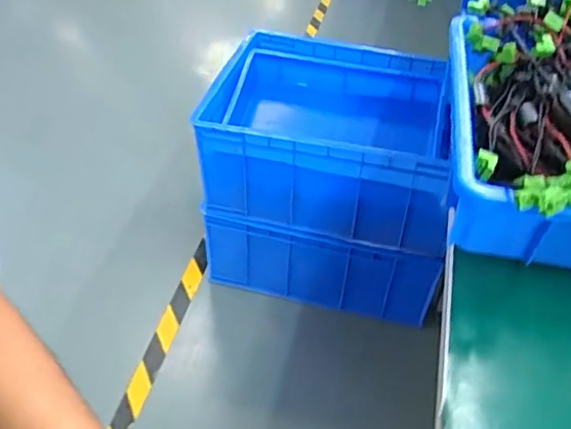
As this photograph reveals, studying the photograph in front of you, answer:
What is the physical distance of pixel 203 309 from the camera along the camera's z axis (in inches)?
51.34

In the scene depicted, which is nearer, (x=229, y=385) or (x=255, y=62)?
(x=229, y=385)

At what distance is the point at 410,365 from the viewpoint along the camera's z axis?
1.192m

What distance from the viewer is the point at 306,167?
1.090 meters

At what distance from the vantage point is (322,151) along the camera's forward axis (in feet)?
3.412

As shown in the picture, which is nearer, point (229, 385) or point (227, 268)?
point (229, 385)

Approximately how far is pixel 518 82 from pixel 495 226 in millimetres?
176

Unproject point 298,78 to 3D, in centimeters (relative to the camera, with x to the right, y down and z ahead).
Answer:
(3.0, -30.0, 128.8)

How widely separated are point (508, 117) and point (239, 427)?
2.690 ft

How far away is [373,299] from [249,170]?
402mm

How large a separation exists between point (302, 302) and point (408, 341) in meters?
0.249

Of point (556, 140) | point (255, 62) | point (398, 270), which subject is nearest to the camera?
point (556, 140)

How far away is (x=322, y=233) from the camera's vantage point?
116.5cm

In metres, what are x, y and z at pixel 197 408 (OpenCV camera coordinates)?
(-0.170, 0.375, 1.132)

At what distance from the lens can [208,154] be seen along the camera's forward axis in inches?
43.05

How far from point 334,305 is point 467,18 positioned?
2.674 ft

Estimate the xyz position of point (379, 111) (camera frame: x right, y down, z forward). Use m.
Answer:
(0.208, -0.227, 1.281)

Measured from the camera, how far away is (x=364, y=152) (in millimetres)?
1028

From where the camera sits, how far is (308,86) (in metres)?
1.290

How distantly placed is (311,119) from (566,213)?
0.900 meters

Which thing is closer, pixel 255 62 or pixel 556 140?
pixel 556 140

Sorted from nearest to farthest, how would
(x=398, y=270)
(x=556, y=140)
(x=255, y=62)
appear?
(x=556, y=140) < (x=398, y=270) < (x=255, y=62)

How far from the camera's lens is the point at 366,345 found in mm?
1250
